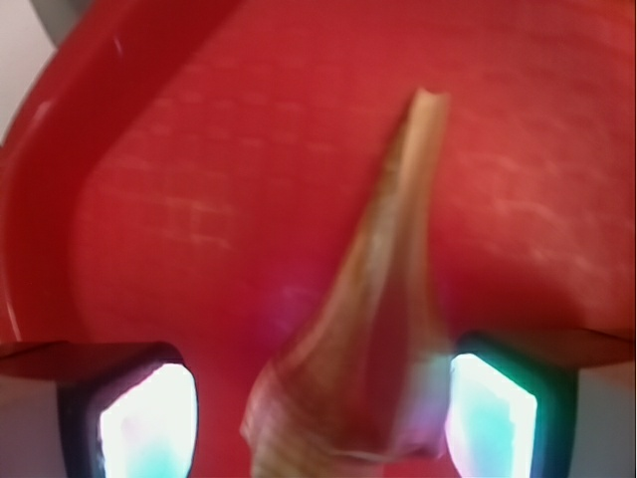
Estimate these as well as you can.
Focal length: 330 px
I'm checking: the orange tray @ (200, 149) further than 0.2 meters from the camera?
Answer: no
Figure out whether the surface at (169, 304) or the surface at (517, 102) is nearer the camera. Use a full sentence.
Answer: Measured from the camera, the closer of the surface at (517, 102) and the surface at (169, 304) is the surface at (517, 102).
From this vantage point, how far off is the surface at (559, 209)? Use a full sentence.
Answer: The distance between the lens and the surface at (559, 209) is 0.084 meters.
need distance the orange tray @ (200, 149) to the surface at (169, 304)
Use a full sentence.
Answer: The distance of the orange tray @ (200, 149) from the surface at (169, 304) is about 0.053 meters.
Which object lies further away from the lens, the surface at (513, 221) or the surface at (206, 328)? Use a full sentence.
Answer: Of the surface at (513, 221) and the surface at (206, 328), the more remote from the camera is the surface at (206, 328).
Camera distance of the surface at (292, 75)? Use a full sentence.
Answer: From the viewpoint of this photo, the surface at (292, 75) is 0.092 meters away.
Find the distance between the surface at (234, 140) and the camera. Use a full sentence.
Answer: From the lens, the surface at (234, 140) is about 0.100 meters away.
